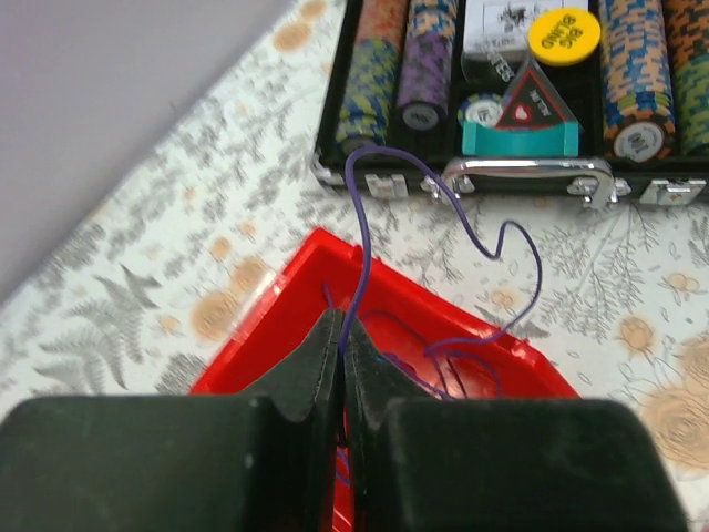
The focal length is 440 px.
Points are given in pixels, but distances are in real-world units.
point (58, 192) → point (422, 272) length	13 inches
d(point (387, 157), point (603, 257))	6 inches
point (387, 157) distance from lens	12 inches
